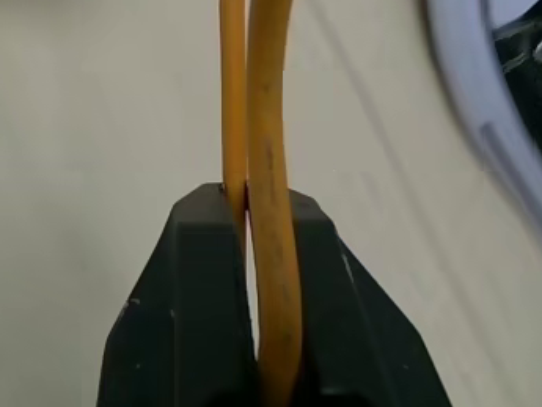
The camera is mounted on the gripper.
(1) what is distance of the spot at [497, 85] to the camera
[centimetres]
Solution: 32.2
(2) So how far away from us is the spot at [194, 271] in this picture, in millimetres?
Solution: 69
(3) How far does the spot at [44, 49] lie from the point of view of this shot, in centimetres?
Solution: 17.1
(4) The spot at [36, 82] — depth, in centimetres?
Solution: 16.8
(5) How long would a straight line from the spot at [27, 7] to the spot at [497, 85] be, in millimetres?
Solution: 238
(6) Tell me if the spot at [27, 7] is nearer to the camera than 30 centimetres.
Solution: Yep.
